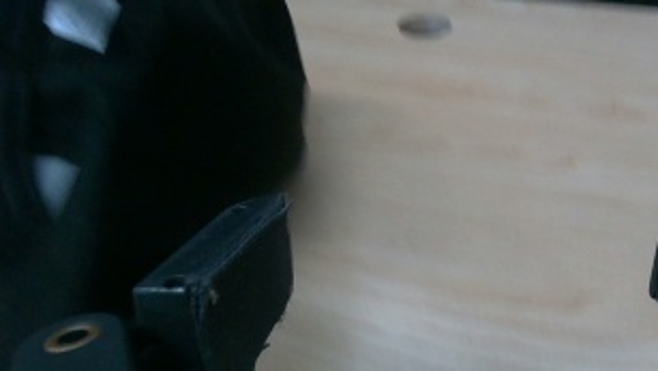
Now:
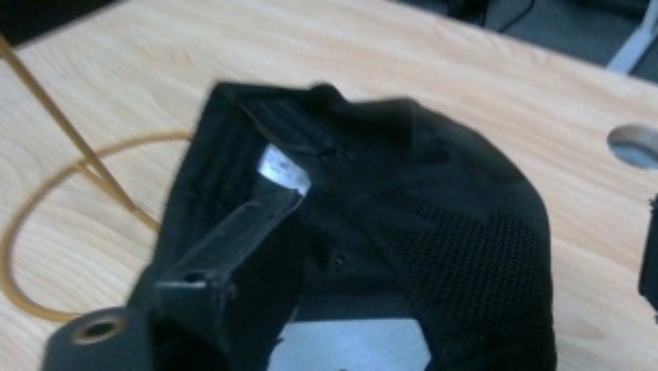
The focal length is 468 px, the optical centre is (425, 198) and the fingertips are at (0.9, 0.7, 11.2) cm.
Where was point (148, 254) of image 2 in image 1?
out of view
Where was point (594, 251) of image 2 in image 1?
[388, 93]
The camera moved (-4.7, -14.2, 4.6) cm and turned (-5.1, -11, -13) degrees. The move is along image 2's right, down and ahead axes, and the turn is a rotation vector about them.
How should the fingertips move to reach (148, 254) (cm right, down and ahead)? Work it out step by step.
In image 1: out of view, so can't triangulate
Depth by eye: about 29.4 cm
Right of the camera: about -17.6 cm
Down from the camera: about 3.5 cm
From the fingertips = (right, down, depth) - fingertips = (-17.6, 3.5, 29.4) - (0.9, 0.7, 11.2) = (-18.5, 2.8, 18.2) cm
Is that point where the fingertips would close? no
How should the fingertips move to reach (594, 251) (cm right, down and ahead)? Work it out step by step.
In image 1: (388, 93)
Lens distortion: small
Without the rotation = (388, 93) rotated by (5.1, 11, 13) degrees = (508, 52)
Disparity in y = 52 - 251 = -199 px
Pixels from centre = 52 - 198 = -146 px
Depth = (focal length * move down - pixels from centre * move ahead) / disparity = (468 * (-14.2) - (-146) * 4.6) / (-199) = (-6645.6 - (-671.6)) / (-199) = -5974 / (-199) = 30.0 cm
Right of the camera = (x - centre x) * depth / focal length = (594 - 425) * 30.0 / 468 = 10.8 cm
Down from the camera = (y - centre y) * depth / focal length = (251 - 198) * 30.0 / 468 = 3.4 cm
From the fingertips = (right, down, depth) - fingertips = (10.8, 3.4, 30.0) - (0.9, 0.7, 11.2) = (9.9, 2.7, 18.8) cm
Is that point where the fingertips would close? no
